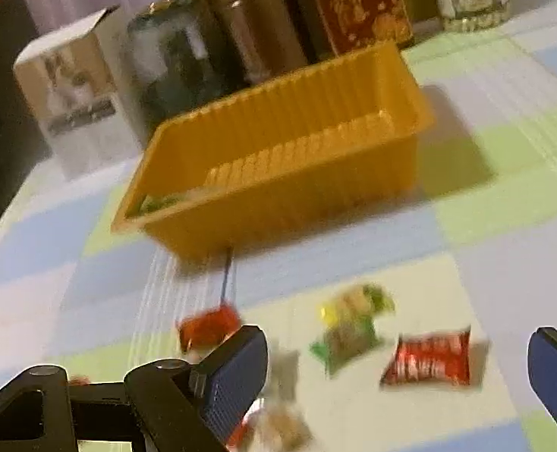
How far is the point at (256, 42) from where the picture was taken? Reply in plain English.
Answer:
The camera is separated from the point at (256, 42) by 69.1 centimeters.
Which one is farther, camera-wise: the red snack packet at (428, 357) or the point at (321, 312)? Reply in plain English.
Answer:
Between the red snack packet at (428, 357) and the point at (321, 312), the object deeper in the scene is the point at (321, 312).
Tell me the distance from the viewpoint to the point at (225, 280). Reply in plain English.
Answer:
From where the picture was taken, the point at (225, 280) is about 45.0 centimeters away.
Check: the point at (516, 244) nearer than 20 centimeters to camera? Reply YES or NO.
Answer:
NO
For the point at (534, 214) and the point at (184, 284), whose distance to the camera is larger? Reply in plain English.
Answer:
Between the point at (534, 214) and the point at (184, 284), the more distant from the lens is the point at (184, 284).
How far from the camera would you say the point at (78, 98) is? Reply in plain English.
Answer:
The point at (78, 98) appears at a camera distance of 69.8 centimeters.
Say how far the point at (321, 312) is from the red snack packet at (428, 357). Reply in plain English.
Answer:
The segment joining the point at (321, 312) and the red snack packet at (428, 357) has a length of 9.4 centimeters.
